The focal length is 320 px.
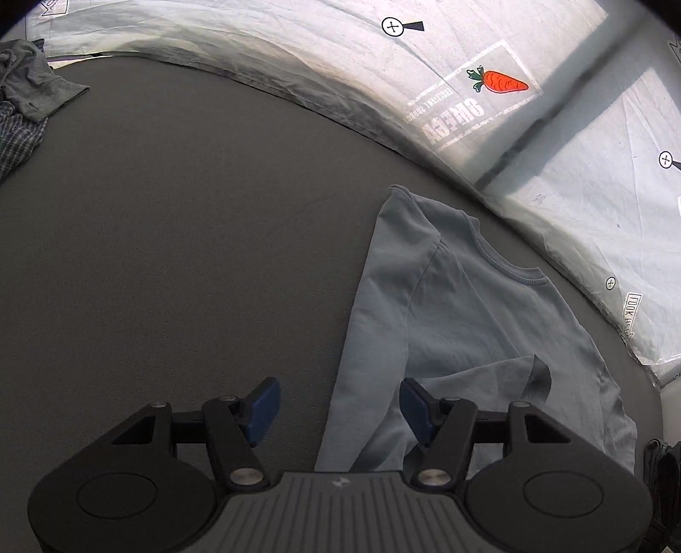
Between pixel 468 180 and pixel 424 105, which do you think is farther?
pixel 468 180

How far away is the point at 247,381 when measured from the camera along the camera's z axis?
18.9 cm

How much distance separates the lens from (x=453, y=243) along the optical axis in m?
0.33

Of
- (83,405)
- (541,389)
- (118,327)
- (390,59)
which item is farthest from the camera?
(390,59)

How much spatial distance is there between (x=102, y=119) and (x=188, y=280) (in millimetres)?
244

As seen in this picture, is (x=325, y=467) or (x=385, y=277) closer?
(x=325, y=467)

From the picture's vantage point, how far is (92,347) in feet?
0.51

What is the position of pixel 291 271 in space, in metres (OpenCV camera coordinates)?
(-0.036, -0.029, 0.237)

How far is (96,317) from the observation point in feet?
0.53

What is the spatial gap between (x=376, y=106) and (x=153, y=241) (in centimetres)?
32.8

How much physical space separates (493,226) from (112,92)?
542 mm

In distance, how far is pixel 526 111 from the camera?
10.99 inches

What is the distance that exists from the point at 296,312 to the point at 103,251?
0.500 feet

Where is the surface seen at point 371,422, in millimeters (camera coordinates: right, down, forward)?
(21, 75, 203)

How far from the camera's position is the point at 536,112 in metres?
0.27

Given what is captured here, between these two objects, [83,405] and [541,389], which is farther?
[541,389]

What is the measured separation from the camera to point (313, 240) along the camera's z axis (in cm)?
25.9

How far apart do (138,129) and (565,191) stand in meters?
0.53

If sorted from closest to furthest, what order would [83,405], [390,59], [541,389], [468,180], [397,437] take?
[83,405]
[397,437]
[541,389]
[390,59]
[468,180]

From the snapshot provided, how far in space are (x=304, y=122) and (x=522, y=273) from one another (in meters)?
0.33

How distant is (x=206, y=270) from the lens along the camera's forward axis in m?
0.21

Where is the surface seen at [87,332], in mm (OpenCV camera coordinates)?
(-160, 15, 156)

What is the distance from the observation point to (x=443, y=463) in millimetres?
66
